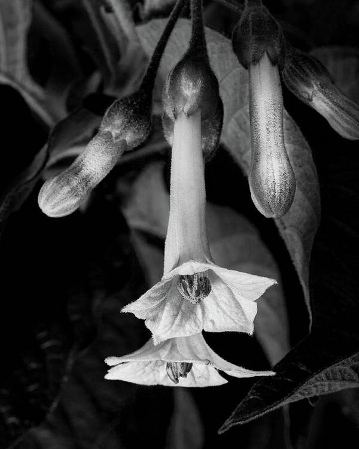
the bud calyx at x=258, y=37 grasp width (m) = 0.01
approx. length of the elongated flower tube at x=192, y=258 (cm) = 4
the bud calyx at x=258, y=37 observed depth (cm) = 18
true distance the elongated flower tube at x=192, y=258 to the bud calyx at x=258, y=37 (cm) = 4
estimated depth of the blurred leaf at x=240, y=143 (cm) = 20
